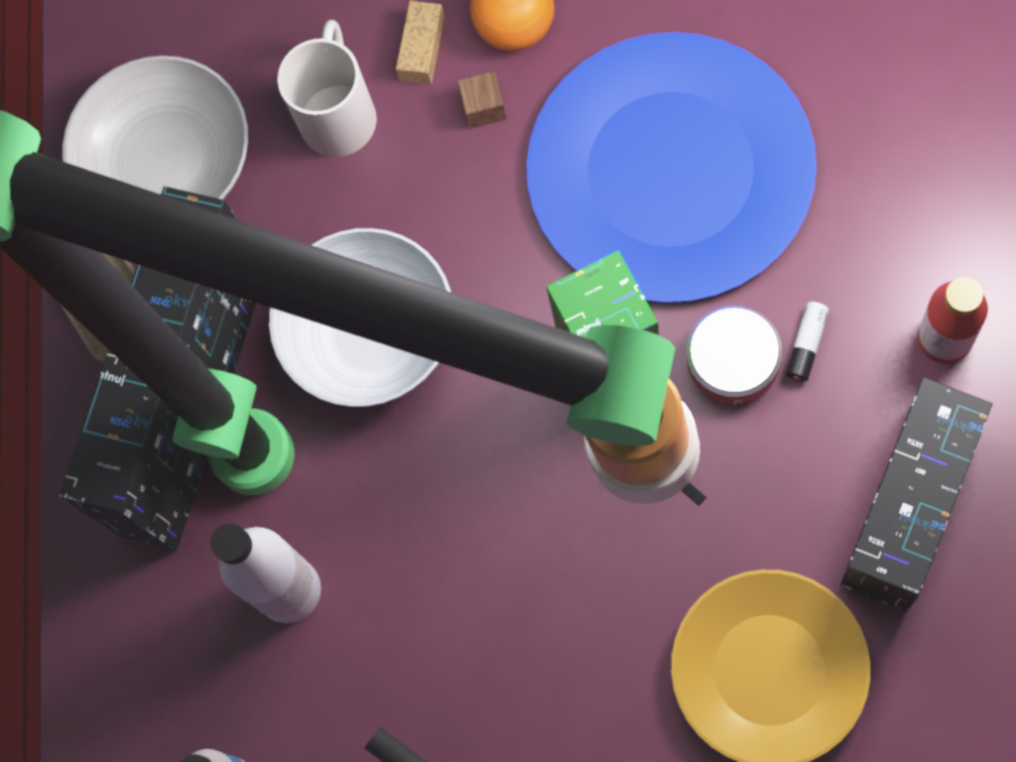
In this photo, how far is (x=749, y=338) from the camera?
1.723m

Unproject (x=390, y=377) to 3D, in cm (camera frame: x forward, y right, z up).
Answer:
(177.2, -10.8, 0.3)

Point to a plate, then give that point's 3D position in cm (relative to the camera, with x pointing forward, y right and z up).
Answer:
(673,164), at (180.7, 15.5, 20.3)

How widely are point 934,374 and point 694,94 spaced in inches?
13.72

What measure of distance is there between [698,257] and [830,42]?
0.252 metres

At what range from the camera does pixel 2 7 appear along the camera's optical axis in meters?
2.934

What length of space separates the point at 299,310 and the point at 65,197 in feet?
0.492

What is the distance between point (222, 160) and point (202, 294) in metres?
0.235

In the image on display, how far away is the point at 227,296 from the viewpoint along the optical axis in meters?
1.722

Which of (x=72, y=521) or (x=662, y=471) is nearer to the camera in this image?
(x=662, y=471)

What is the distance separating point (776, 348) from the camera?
1718 millimetres

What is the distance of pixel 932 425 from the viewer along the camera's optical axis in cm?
162.8

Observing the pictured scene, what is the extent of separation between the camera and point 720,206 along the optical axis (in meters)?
1.791

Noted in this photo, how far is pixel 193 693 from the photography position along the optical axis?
1718mm

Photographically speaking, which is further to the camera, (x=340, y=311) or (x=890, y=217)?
(x=890, y=217)

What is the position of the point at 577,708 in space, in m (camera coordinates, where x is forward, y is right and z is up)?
(1.684, 0.061, -0.287)

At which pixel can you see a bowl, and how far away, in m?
(161, 127), 1.865 m

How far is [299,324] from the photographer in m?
1.779
